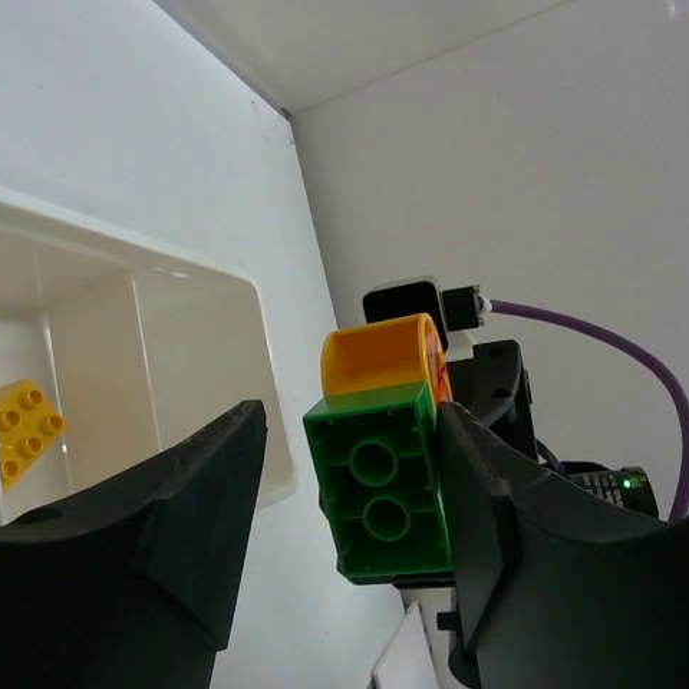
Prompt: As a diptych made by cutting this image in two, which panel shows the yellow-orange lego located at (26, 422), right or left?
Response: Left.

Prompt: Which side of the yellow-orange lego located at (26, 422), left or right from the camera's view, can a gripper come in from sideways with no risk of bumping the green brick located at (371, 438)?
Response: Left.

